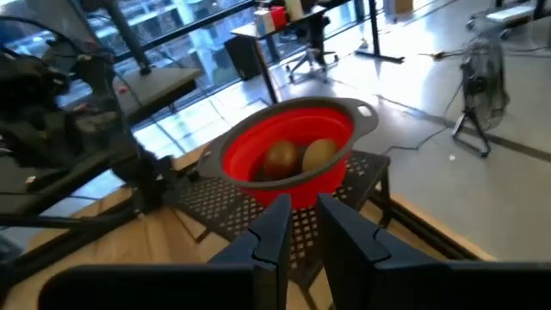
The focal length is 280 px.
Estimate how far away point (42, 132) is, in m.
0.334
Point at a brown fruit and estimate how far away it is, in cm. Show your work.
Pixel: (322, 149)
Opposite edges: (302, 169), (331, 140)
Size in the image = sqrt((331 - 302)^2 + (169 - 140)^2) = 41 px
True size: about 5.7 cm
Distance from the camera = focal length * true size / size in the image = 280 * 5.7 / 41 = 38.9 cm
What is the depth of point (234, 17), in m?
3.854
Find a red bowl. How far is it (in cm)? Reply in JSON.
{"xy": [305, 120], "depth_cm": 44.2}
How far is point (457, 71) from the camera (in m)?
2.442
